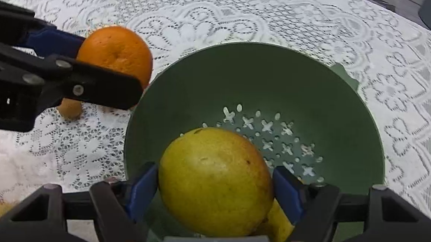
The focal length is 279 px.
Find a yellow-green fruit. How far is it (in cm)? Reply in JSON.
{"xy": [217, 182], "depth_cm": 12.1}
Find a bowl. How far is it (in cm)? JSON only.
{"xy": [257, 77], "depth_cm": 27.2}
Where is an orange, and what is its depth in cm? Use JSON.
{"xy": [116, 56], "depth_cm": 14.0}
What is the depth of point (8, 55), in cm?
8.2
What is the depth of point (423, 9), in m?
1.190
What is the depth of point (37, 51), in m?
0.141
